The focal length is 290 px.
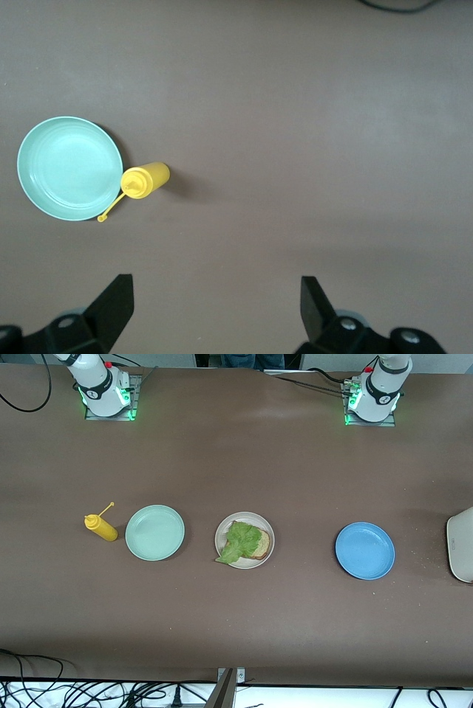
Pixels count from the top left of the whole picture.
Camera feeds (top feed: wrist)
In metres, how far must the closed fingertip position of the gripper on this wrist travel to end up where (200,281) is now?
0.458

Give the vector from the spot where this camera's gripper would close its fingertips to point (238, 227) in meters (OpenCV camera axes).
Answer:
(0.011, 0.038, 0.409)

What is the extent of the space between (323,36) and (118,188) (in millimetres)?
477

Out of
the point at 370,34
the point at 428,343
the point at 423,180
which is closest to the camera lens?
the point at 428,343

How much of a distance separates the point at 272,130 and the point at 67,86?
39.9 centimetres

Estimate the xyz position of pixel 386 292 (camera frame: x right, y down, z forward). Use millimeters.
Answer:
(311, 240, 594)

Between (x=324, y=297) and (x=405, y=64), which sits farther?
(x=405, y=64)

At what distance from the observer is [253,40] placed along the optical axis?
52.5 centimetres

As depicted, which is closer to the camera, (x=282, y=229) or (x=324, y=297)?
(x=324, y=297)

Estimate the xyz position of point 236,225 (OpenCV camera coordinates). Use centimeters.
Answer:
(-0.3, 9.4, 57.3)

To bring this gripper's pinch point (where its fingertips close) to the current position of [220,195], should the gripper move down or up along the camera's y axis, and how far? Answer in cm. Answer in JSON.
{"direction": "up", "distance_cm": 2.7}

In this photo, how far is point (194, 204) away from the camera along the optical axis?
0.566 meters

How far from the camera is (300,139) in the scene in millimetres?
550

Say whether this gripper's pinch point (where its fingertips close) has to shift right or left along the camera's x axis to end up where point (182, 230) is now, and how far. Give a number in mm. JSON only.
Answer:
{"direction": "left", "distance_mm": 101}

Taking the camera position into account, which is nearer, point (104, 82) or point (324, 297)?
point (324, 297)

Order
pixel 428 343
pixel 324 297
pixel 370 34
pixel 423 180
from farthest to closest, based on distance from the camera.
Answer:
pixel 423 180, pixel 370 34, pixel 324 297, pixel 428 343

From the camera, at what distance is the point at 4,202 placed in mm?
568

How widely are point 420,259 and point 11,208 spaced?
0.838 m

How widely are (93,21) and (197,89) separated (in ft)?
0.739

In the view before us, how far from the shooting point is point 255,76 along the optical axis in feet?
1.750

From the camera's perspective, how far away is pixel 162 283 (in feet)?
1.936

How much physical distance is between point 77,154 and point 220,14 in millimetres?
376

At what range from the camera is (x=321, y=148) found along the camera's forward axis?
553 millimetres

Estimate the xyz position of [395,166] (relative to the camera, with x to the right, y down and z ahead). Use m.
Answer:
(0.307, -0.023, 0.558)

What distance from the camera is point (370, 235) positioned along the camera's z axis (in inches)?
22.72

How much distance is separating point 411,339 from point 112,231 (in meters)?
0.577

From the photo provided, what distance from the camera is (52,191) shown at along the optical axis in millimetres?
557
